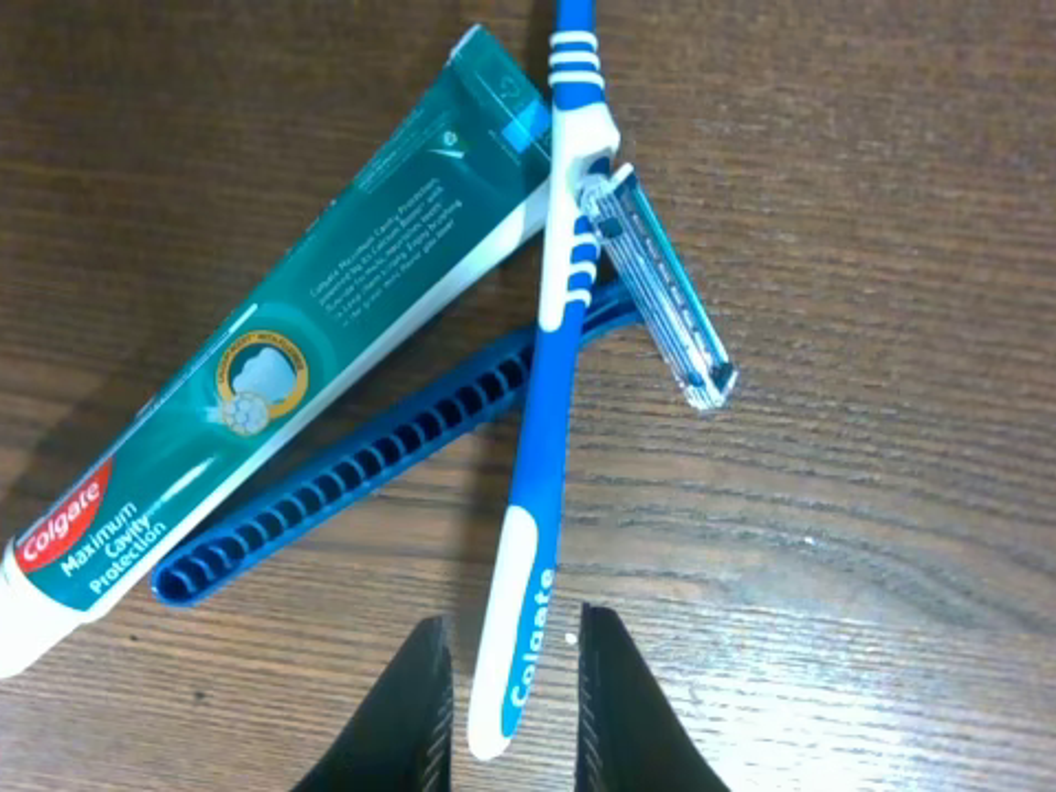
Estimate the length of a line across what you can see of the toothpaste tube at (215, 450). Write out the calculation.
Actual size ≈ 14.3 cm
Edges: (18, 671), (537, 93)
Size in the image = √((537 - 18)² + (671 - 93)²) = 777 px
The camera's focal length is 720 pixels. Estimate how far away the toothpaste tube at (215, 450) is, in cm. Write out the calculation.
Depth = focal length × actual size / size in the image = 720 × 14.3 / 777 = 13.3 cm
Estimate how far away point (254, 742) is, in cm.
15.0
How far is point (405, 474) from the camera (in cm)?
14.2
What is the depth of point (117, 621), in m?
0.149
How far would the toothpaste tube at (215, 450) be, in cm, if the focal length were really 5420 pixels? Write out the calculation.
Depth = focal length × actual size / size in the image = 5420 × 14.3 / 777 = 99.8 cm
